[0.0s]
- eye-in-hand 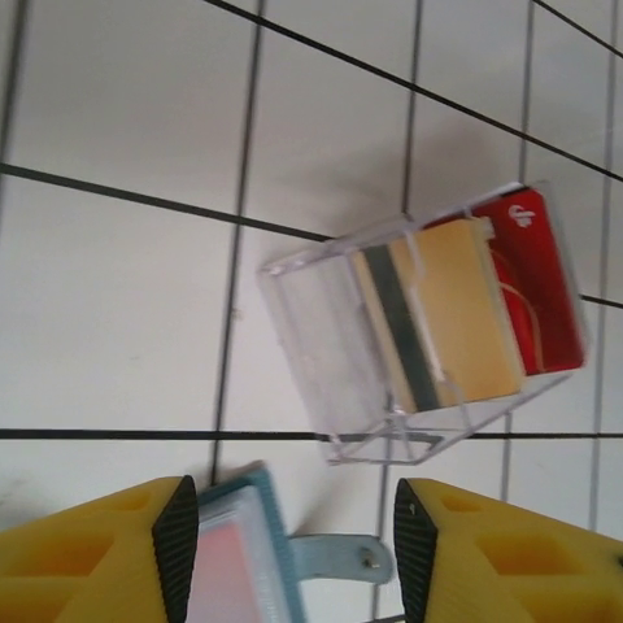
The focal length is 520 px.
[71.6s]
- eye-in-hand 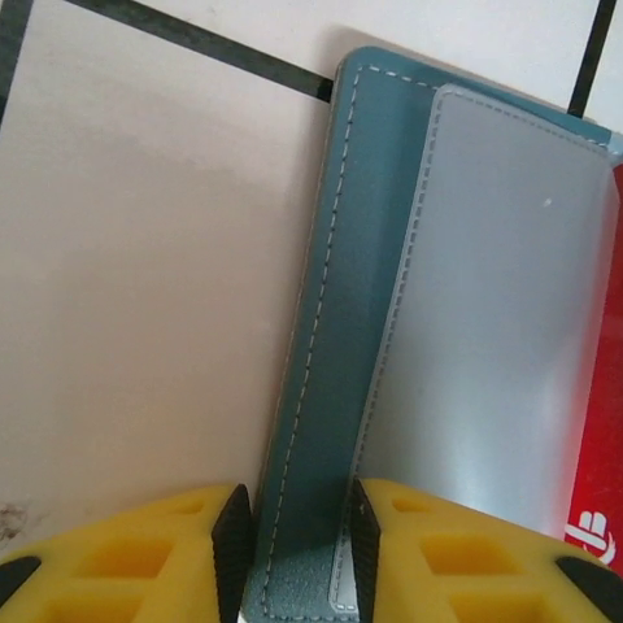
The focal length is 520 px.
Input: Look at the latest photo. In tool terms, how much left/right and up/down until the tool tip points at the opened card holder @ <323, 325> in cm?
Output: I'd say 0 centimeters to the right and 3 centimeters up.
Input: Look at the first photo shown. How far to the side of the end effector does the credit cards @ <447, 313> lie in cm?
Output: Probably 7 centimeters to the right.
